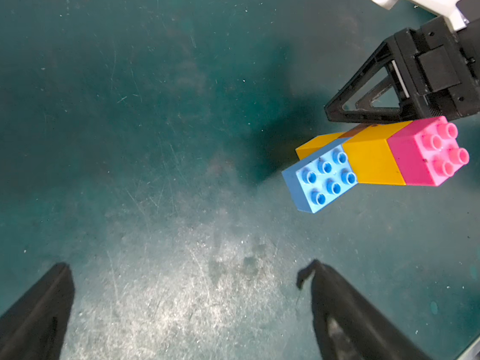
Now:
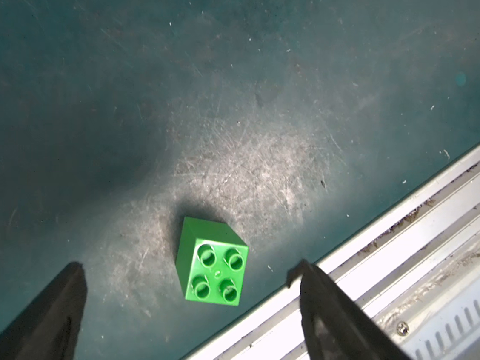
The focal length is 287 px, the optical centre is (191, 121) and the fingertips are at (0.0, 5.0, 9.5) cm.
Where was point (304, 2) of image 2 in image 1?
[334, 234]
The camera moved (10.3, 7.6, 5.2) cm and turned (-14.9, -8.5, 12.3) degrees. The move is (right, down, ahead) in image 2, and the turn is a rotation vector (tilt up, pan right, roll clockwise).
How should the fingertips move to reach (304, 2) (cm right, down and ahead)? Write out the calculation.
In image 1: (334, 234)
Lens distortion: small, but non-square pixels can throw off triangulation
Estimated depth ≈ 20.7 cm
Right of the camera ≈ 8.2 cm
Down from the camera ≈ -8.1 cm
Offset = (right, down, depth) - fingertips = (8.2, -8.1, 20.7) - (0.0, 5.0, 9.5) = (8.2, -13.1, 11.2) cm
Between the fingers? no
